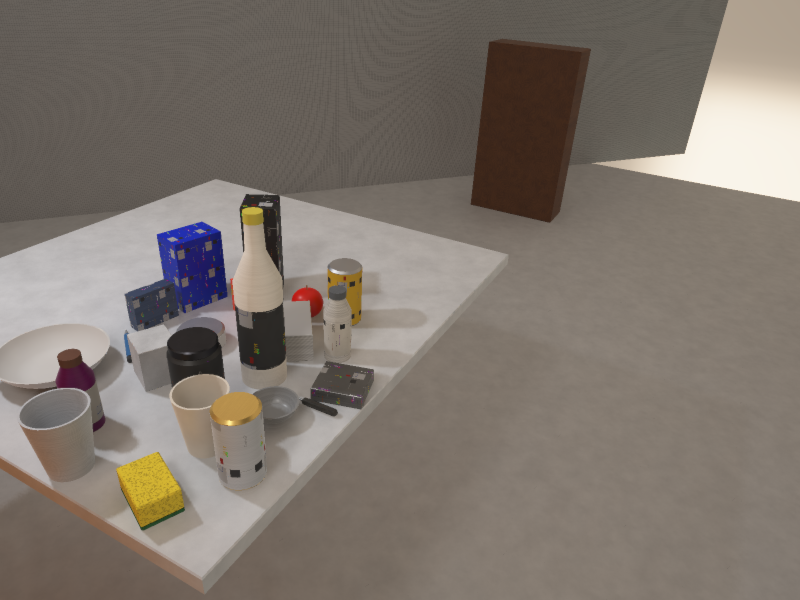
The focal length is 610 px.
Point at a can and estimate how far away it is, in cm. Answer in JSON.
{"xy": [239, 440], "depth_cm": 77.2}
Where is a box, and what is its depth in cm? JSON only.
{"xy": [151, 304], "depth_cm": 113.6}
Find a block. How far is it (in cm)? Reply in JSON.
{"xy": [298, 331], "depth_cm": 106.5}
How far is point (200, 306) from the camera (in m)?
1.224
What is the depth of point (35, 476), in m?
0.823
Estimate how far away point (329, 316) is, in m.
1.039
